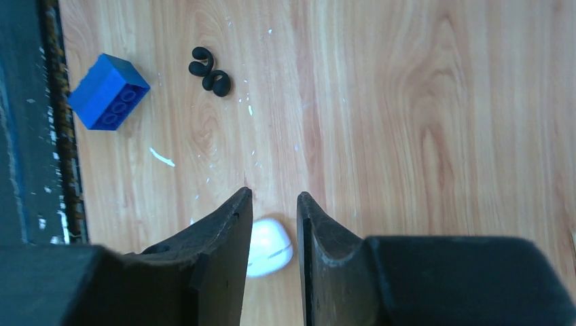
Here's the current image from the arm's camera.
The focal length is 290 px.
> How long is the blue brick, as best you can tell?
I'd say 2.9 inches.
